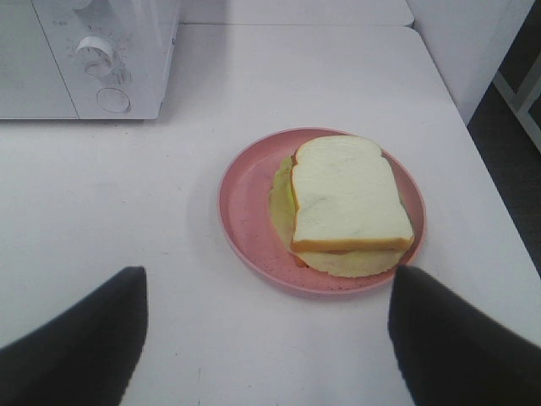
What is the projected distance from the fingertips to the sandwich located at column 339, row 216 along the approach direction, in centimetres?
25.6 cm forward.
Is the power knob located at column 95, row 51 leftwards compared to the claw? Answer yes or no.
Yes
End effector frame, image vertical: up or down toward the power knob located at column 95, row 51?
It's up.
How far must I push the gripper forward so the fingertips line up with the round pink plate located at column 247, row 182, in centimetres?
Approx. 34.4 cm.
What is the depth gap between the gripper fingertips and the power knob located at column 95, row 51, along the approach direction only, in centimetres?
34.0 cm or so.
